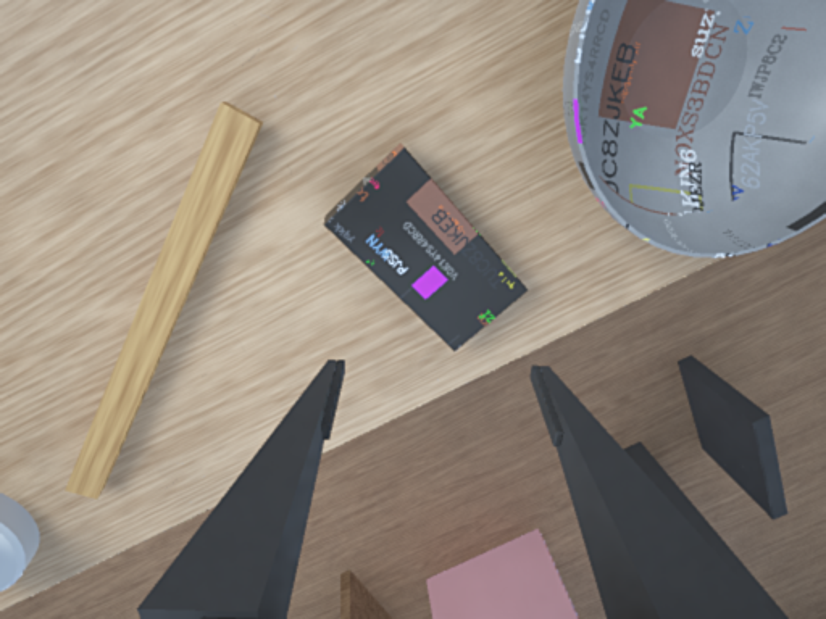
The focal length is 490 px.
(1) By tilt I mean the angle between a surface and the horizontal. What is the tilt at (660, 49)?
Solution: 0°
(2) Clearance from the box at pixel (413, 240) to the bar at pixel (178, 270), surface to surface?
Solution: 0.048 m
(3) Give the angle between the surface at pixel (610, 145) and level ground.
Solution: 33°
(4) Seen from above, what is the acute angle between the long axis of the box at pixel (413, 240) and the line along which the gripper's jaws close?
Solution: 47°
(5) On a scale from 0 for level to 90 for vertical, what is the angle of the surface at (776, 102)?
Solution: 33°
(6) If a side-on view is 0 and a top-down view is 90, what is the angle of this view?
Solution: 65°
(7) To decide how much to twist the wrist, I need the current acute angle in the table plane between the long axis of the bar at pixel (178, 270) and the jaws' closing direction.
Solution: 62°
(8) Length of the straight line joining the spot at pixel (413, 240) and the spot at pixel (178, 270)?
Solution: 0.129 m
